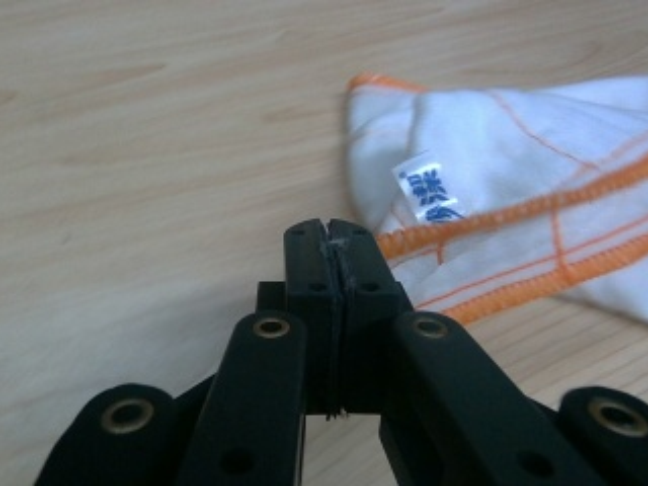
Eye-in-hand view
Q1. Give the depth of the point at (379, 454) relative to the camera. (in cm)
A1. Estimated at 13.6 cm.

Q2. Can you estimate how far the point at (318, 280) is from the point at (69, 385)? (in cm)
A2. Roughly 10.0 cm.

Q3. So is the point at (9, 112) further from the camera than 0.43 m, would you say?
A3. No.

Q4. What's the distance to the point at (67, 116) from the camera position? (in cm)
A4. 19.2 cm or so.

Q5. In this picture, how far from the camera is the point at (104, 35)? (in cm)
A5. It's about 22.7 cm away.

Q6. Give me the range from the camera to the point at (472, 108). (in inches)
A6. It's 8.1 in away.

